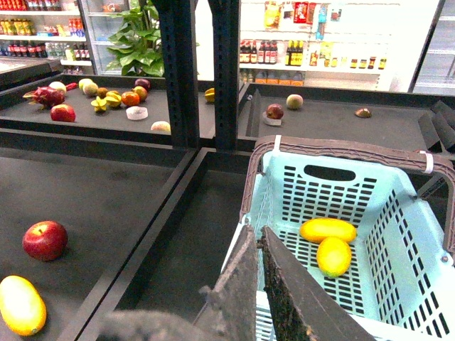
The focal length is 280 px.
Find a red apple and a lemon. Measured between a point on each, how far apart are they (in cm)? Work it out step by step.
Red apple: at (45, 241), depth ≈ 58.1 cm
Lemon: at (334, 256), depth ≈ 53.7 cm
Gap in the image plane ≈ 58.0 cm
Depth gap = 58.1 - 53.7 = 4.4 cm
Straight-line distance = sqrt(gap in the image plane^2 + depth gap^2) = sqrt(58.0^2 + 4.4^2) = 58.2 cm
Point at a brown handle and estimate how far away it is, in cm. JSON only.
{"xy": [413, 161], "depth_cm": 37.9}
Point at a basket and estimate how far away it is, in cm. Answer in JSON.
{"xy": [397, 283], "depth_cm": 45.4}
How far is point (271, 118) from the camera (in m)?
1.278
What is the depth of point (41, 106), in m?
1.472
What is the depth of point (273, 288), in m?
0.082
